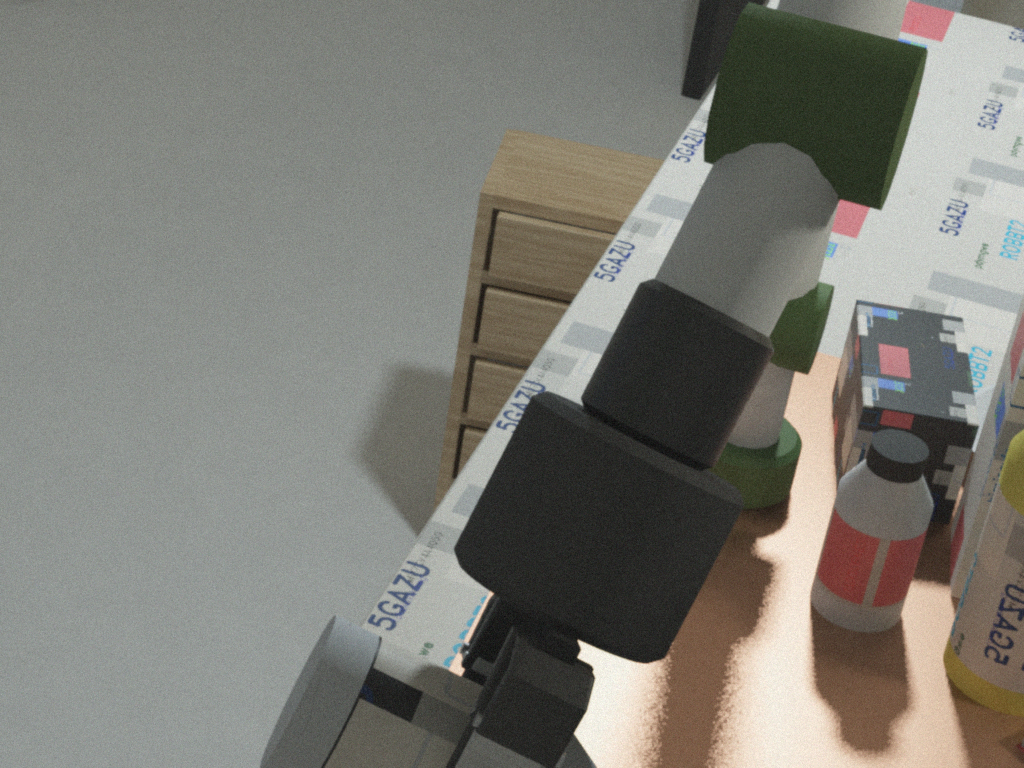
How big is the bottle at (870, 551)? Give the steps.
True span ≈ 11.0 cm
Endpoints: (849, 628), (903, 432)
Apparent span = √((903 - 849)² + (628 - 432)²) = 203 px
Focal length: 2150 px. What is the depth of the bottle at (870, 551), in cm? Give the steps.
Distance from the camera = focal length × true span / apparent span = 2150 × 11.0 / 203 = 116.5 cm
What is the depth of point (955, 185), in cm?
162.1
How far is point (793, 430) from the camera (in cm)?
123.3
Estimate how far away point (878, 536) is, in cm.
110.8
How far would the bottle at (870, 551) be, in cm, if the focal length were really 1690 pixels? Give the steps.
Distance from the camera = focal length × true span / apparent span = 1690 × 11.0 / 203 = 91.6 cm
